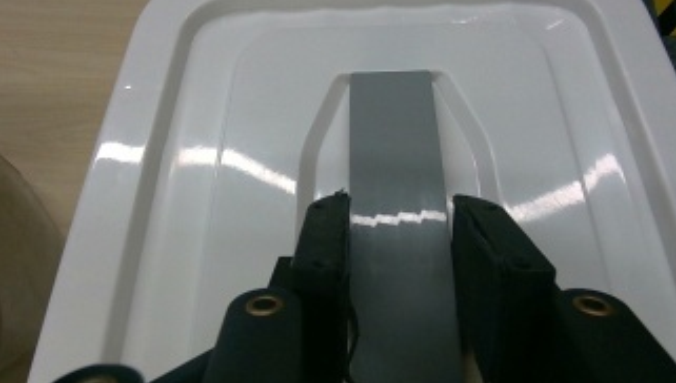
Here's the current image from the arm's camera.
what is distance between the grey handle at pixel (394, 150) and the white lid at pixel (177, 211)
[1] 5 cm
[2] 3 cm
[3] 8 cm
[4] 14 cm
[3]

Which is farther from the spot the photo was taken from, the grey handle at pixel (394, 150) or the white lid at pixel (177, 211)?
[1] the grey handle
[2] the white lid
[2]

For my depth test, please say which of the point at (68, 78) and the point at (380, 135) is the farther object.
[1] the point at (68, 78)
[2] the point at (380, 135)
[1]

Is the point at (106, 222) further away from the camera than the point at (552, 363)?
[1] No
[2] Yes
[2]

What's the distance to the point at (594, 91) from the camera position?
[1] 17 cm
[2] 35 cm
[1]

